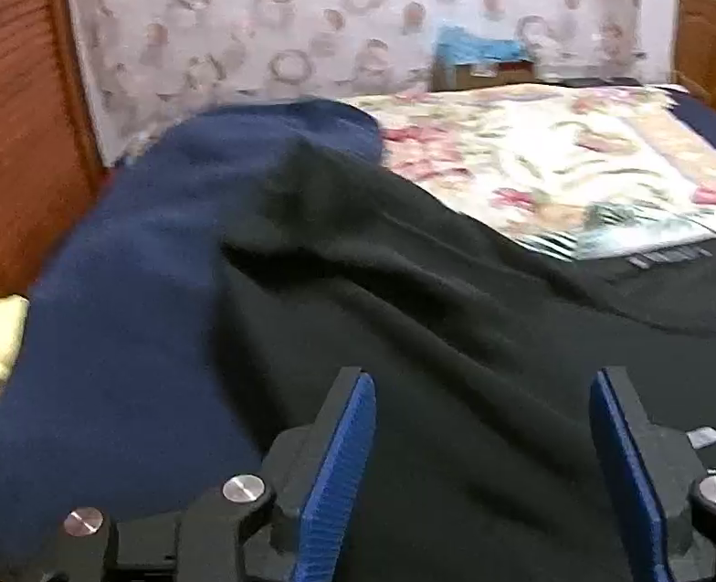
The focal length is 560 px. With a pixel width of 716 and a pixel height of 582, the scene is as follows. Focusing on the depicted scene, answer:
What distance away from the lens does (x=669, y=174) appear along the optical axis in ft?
3.15

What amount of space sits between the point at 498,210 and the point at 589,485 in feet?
2.49

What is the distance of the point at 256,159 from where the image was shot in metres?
0.29

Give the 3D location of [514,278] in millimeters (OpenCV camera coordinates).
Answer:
(77, -6, 272)

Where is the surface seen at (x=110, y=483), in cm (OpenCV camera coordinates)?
(-8.4, 6.3, 16.7)

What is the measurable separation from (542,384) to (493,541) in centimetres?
9.0

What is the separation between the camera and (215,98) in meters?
1.96

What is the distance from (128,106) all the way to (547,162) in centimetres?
161.0

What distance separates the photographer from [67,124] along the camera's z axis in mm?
988

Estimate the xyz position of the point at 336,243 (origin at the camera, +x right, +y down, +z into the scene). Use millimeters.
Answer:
(-8, -16, 199)

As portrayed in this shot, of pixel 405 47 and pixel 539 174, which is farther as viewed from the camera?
pixel 405 47

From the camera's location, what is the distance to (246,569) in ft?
0.24

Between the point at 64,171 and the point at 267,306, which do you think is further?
the point at 64,171

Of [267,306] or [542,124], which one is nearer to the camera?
[267,306]

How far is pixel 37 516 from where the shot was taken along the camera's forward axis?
161mm

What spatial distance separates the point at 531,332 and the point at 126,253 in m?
0.19

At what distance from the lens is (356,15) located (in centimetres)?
182.3

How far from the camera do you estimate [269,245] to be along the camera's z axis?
19.0 cm

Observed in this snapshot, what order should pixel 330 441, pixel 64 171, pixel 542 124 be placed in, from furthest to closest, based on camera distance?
pixel 542 124
pixel 64 171
pixel 330 441

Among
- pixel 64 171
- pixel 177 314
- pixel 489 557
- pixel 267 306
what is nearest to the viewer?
pixel 489 557

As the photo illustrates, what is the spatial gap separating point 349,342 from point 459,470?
2.20 inches

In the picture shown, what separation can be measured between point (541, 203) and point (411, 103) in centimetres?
55.6

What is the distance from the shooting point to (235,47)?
72.90 inches
